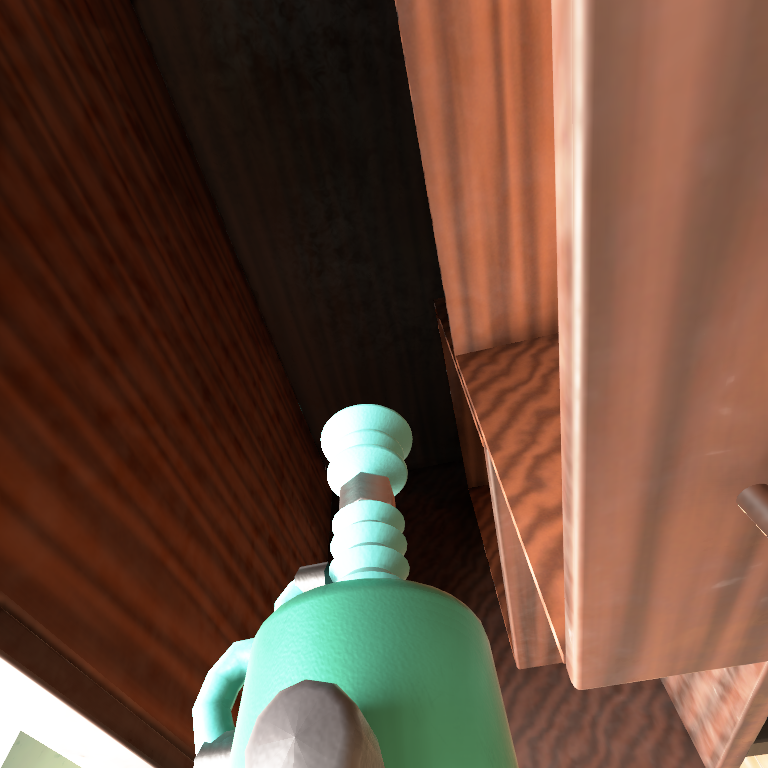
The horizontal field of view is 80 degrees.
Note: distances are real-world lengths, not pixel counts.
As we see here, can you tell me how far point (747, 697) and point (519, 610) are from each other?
0.33 metres

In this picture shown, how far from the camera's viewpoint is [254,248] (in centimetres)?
114.5

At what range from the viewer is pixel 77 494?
0.50 metres

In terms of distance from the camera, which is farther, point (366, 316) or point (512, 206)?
point (366, 316)

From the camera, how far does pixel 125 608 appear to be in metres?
0.53

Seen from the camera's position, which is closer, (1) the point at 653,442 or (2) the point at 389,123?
(1) the point at 653,442

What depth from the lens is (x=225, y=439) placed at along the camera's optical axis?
34.59 inches

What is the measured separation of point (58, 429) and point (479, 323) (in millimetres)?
582

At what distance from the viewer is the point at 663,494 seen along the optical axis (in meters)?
0.23

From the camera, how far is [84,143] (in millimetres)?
646

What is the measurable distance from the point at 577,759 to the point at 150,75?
1.56m

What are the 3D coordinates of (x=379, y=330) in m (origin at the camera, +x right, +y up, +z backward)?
(-0.013, 0.152, -1.286)

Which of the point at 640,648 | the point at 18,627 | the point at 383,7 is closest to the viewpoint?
the point at 640,648

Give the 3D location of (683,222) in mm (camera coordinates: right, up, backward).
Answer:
(103, 56, -156)

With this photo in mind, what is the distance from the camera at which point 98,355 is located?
58.0 cm

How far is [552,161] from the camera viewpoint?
60.7 centimetres

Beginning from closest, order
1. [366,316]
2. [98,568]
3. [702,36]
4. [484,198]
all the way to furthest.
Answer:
[702,36]
[98,568]
[484,198]
[366,316]

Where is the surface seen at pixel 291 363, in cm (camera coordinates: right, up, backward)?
(-27.2, 6.0, -133.1)

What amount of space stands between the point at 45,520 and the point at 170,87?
92.0 centimetres

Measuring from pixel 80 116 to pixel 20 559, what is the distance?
0.60m

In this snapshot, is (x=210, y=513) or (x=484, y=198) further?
(x=210, y=513)

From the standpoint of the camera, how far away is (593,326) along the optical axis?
0.18 m

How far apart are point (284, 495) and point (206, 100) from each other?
0.91 meters
